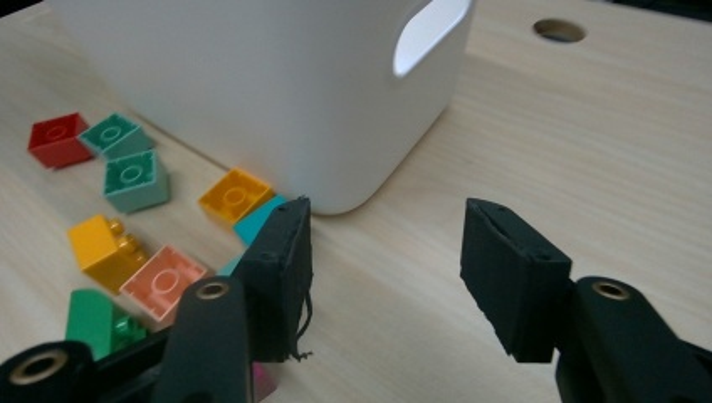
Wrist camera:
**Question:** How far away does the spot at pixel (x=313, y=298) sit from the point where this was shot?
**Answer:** Estimated at 198 mm.

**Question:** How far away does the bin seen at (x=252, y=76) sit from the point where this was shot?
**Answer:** Estimated at 149 mm.

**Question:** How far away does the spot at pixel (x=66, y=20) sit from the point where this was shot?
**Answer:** Estimated at 227 mm.

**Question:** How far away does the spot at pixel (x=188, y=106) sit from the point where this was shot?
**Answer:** Estimated at 207 mm.

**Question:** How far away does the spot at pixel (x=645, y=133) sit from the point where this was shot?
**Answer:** Estimated at 267 mm.

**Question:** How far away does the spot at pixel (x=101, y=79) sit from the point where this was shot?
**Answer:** Estimated at 336 mm.

